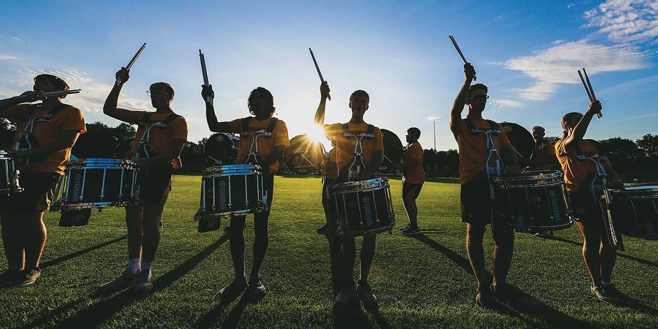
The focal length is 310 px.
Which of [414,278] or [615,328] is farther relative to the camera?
[414,278]

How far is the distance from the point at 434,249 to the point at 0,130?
859cm

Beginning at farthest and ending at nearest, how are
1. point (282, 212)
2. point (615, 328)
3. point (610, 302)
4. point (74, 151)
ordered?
point (282, 212) > point (74, 151) > point (610, 302) > point (615, 328)

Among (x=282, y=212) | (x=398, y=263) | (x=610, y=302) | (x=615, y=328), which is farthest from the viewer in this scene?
(x=282, y=212)

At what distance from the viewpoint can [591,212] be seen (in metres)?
3.65

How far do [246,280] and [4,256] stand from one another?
364 cm

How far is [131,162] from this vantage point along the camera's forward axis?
329cm

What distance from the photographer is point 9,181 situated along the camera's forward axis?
3.29 m

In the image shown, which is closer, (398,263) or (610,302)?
(610,302)

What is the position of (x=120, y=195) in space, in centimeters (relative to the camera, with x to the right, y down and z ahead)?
(-210, 31, 315)

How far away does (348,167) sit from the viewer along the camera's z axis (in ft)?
11.3

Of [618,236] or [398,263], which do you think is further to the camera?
[398,263]

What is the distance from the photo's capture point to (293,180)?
34.7 m

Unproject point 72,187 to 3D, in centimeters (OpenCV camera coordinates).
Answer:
(-240, 21, 294)

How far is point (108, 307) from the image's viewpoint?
301 cm

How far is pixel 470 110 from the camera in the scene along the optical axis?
362 cm

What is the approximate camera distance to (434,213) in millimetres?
9938

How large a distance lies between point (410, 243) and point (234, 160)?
3.58m

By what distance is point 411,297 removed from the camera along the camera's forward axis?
338 cm

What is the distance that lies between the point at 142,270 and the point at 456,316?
3339 mm

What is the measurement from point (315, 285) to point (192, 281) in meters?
1.47

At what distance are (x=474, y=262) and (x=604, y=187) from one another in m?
1.65

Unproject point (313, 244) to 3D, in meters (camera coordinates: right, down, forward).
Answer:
(-0.29, 1.44, 5.66)
